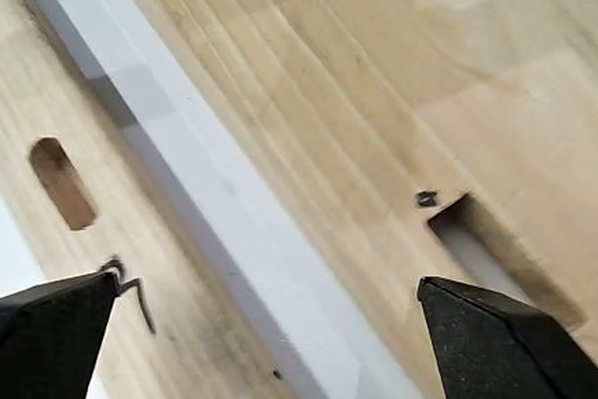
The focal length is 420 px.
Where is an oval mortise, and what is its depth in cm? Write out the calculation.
Pixel: (55, 172)
Endpoints: (37, 141), (87, 226)
Size in the image = sqrt((87 - 37)^2 + (226 - 141)^2) = 99 px
Real size ≈ 3.2 cm
Distance = focal length * real size / size in the image = 420 * 3.2 / 99 = 13.6 cm
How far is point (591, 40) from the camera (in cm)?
12.6
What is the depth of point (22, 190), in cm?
12.8
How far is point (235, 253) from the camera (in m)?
0.134
